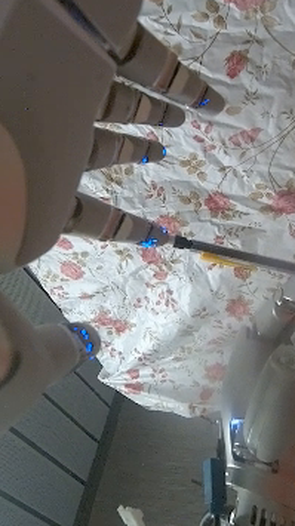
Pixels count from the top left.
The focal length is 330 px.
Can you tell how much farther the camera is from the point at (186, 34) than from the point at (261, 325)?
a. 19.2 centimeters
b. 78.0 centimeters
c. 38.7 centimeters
a
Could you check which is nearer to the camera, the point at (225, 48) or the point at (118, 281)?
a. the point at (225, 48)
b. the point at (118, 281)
a
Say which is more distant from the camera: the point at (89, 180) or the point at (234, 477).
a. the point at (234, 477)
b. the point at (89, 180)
b
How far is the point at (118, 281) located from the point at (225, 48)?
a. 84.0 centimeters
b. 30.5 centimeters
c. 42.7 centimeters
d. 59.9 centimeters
d
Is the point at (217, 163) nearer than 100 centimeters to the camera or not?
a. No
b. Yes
b
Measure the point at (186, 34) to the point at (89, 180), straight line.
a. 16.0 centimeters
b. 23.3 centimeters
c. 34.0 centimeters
c
